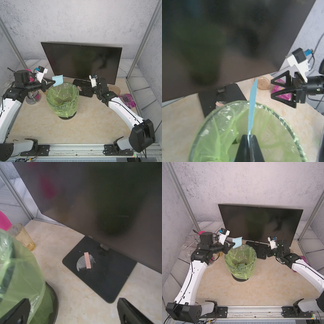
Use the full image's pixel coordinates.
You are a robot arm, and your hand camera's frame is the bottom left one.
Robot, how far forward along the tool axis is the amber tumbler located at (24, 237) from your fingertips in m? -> 0.350m.
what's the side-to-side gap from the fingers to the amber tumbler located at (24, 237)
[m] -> Left by 0.247m.
